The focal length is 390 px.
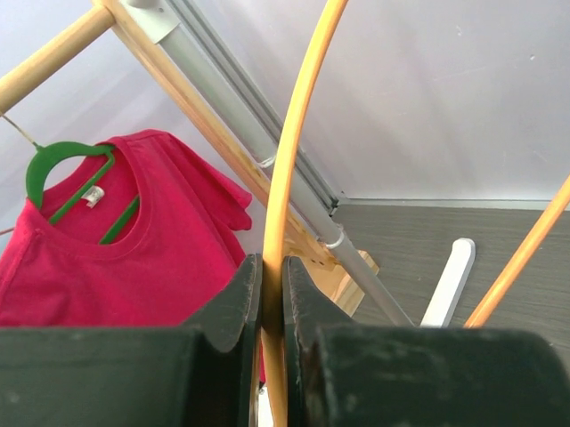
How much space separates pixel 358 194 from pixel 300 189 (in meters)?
0.535

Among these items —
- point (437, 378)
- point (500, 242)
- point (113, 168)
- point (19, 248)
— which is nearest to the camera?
point (437, 378)

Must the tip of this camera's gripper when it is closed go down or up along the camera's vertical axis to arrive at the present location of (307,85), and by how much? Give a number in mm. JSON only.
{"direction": "up", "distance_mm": 65}

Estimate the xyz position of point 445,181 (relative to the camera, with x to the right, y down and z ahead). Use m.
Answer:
(0.288, -0.056, 0.694)

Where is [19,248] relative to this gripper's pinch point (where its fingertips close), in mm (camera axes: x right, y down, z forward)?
(-271, 17, 243)

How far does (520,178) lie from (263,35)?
18.91 inches

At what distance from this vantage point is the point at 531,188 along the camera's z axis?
60.2cm

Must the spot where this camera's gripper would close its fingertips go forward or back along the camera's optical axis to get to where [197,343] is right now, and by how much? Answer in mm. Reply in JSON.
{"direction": "back", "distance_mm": 111}

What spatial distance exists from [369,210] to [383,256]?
14.1cm

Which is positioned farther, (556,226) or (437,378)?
(556,226)

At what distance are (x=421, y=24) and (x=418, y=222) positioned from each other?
34.3 centimetres

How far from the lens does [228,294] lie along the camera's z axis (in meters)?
0.102

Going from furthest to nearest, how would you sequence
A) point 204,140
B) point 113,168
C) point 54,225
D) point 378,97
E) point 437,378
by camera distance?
1. point 204,140
2. point 378,97
3. point 113,168
4. point 54,225
5. point 437,378

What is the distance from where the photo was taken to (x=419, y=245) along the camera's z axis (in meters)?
0.669

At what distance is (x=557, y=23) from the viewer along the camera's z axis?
42.2 cm

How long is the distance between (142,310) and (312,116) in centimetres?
47.6

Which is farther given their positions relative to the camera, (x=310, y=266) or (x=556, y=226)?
(x=310, y=266)

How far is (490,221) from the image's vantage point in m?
0.619

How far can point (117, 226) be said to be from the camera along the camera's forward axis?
1.650 feet

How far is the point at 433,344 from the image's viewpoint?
0.033 metres

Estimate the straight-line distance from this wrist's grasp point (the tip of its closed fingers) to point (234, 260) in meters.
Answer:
0.533

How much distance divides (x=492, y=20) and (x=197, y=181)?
47.5cm

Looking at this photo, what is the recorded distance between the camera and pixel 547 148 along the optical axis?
53.8 centimetres

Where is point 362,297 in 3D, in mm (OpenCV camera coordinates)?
(131, 144, 657)

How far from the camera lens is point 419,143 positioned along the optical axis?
659mm

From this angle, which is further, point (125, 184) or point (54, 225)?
point (125, 184)

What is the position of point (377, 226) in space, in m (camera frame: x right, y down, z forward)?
(0.184, 0.026, 0.772)
